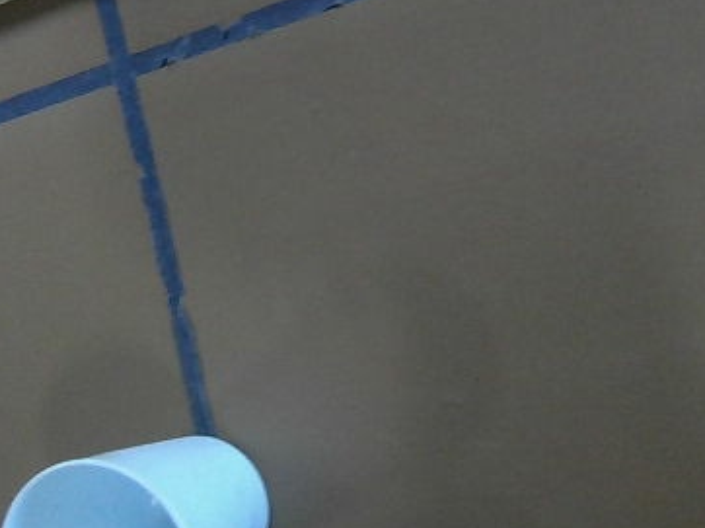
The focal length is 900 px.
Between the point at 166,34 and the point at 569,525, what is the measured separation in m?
0.251

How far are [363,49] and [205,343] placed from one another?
0.447 ft

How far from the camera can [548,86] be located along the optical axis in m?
0.328

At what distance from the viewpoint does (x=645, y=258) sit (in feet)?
1.054

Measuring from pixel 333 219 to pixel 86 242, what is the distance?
11.4 centimetres

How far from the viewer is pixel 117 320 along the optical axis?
0.386m

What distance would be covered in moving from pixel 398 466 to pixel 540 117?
143mm

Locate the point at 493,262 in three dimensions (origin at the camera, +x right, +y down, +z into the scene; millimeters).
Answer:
(52, -1, 337)

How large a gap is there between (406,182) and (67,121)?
6.11 inches

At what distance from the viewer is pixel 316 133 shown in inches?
14.00

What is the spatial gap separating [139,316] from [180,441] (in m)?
0.059

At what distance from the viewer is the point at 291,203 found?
36.0 cm

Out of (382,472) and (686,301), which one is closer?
(686,301)

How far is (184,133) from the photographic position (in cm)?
37.3

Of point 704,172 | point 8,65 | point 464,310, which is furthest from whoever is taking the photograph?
point 8,65

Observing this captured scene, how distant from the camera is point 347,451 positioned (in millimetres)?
357

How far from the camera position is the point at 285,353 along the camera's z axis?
364 millimetres

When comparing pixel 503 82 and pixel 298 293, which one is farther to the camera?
pixel 298 293

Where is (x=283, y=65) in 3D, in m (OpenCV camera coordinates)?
(-0.028, -0.080, 0.358)

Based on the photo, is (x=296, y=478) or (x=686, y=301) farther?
(x=296, y=478)

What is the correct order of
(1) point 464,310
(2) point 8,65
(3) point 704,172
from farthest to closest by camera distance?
(2) point 8,65 → (1) point 464,310 → (3) point 704,172

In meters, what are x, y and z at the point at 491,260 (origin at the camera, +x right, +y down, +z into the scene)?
(0.052, -0.002, 0.337)

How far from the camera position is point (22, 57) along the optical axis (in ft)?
1.297
